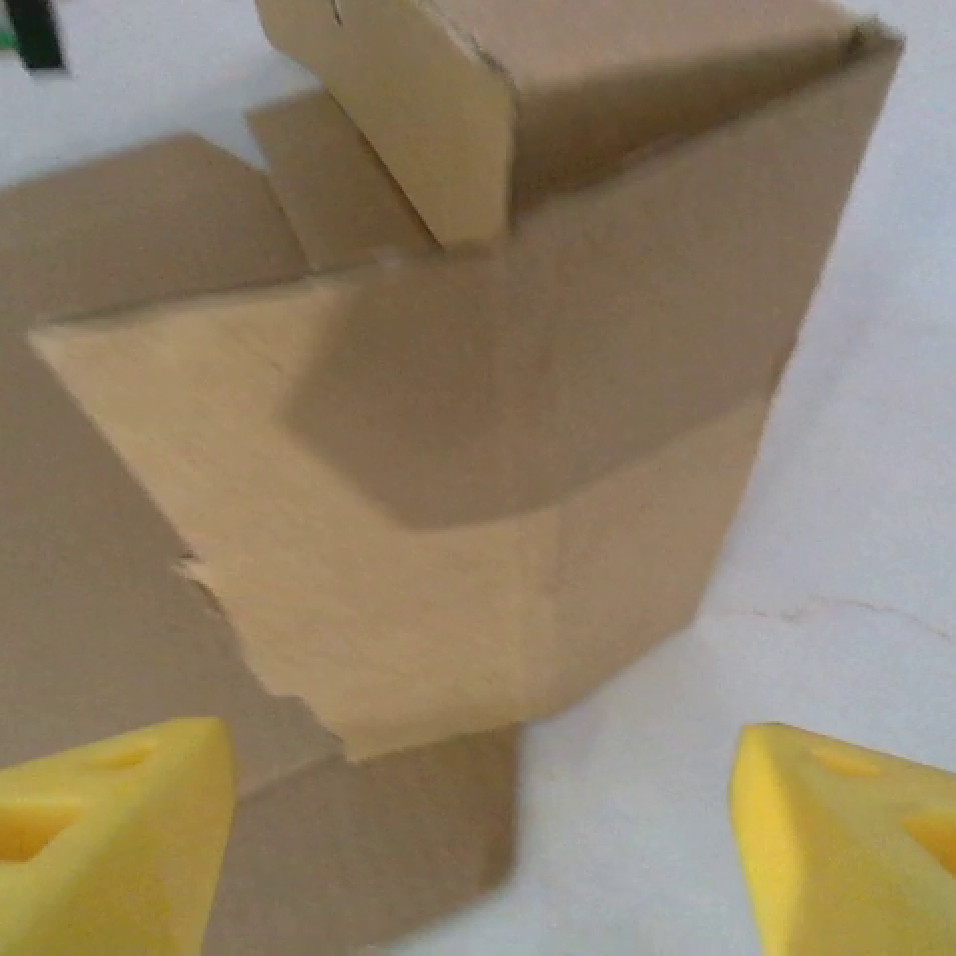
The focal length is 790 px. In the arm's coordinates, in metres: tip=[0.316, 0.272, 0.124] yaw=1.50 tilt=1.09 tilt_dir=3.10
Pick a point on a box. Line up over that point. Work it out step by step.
Box: at (347, 453)
Spot straight below the gripper: (508, 891)
Gap right in the picture ~ -0.015 m
Gap up in the picture ~ 0.034 m
Picture right, in the arm's axes = (cos(yaw), sin(yaw)) = (cos(1.50), sin(1.50)) = (0.071, 0.997)
Picture up, in the arm's axes = (-sin(yaw), cos(yaw)) = (-0.997, 0.071)
Move = gap right * picture right + gap up * picture up = -0.015 * (0.071, 0.997) + 0.034 * (-0.997, 0.071) = (-0.035, -0.013) m
New position = tip + move = (0.316, 0.272) + (-0.035, -0.013) = (0.281, 0.259) m
Distance to move = sqrt((-0.035)**2 + (-0.013)**2) = 0.037 m
Lined up before the move (within 0.02 m)? 0.037 >= 0.02, so no
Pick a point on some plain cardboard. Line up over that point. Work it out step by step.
Plain cardboard: at (449, 473)
Spot straight below the gripper: (508, 891)
Gap right in the picture ~ -0.004 m
Gap up in the picture ~ 0.037 m
Picture right, in the arm's axes = (cos(yaw), sin(yaw)) = (cos(1.50), sin(1.50)) = (0.071, 0.997)
Picture up, in the arm's axes = (-sin(yaw), cos(yaw)) = (-0.997, 0.071)
Move = gap right * picture right + gap up * picture up = -0.004 * (0.071, 0.997) + 0.037 * (-0.997, 0.071) = (-0.037, -0.001) m
New position = tip + move = (0.316, 0.272) + (-0.037, -0.001) = (0.279, 0.271) m
Distance to move = sqrt((-0.037)**2 + (-0.001)**2) = 0.037 m
Lined up before the move (within 0.02 m)? 0.037 >= 0.02, so no
